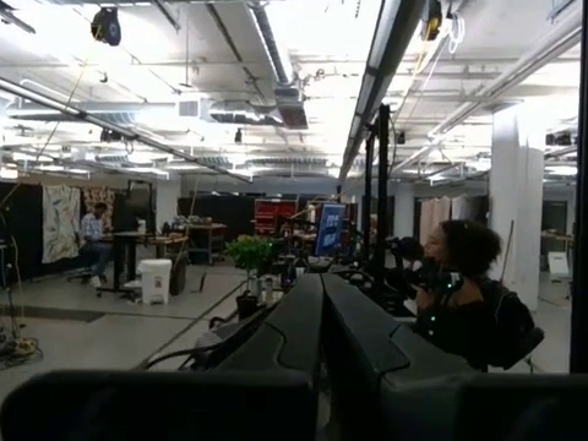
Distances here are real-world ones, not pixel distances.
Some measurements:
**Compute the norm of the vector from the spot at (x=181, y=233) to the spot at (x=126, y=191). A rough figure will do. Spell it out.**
Ninety-one centimetres

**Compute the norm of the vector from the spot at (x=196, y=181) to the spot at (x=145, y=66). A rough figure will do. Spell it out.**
One hundred seventy-two centimetres

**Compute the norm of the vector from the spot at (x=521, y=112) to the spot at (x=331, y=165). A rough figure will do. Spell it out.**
Two hundred thirty-four centimetres

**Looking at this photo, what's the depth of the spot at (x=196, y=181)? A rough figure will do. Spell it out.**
Five hundred fifty-two centimetres

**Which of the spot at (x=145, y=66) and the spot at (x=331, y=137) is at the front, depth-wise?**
The spot at (x=145, y=66)

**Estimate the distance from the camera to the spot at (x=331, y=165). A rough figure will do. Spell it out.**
Five hundred forty-five centimetres

